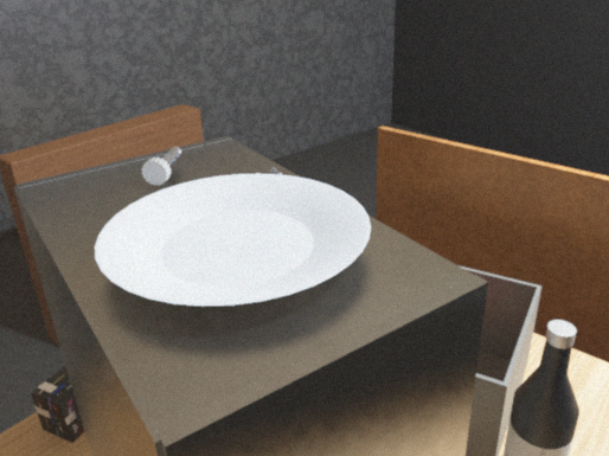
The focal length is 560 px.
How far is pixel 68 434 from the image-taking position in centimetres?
89.7

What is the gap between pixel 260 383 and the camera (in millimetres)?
350

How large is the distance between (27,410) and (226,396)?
2025mm

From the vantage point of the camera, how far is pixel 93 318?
1.365 ft

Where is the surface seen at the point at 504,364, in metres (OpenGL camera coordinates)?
(0.360, -0.246, -1.013)

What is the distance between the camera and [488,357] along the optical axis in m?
1.031

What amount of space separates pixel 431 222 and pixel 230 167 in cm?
96.3

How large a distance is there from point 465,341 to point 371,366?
0.333 ft

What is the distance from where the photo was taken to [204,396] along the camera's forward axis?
13.52 inches

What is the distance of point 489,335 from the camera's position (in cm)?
102.0

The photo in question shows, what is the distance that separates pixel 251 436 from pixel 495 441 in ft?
1.830

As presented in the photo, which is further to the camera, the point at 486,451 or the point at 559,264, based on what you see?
the point at 559,264

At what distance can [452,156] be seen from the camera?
1403 mm

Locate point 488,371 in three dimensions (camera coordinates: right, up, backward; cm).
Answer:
(32.7, -25.4, -99.9)

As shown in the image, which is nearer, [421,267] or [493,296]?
[421,267]

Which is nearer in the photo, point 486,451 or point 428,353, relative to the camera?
point 428,353

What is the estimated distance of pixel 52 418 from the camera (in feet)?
2.943
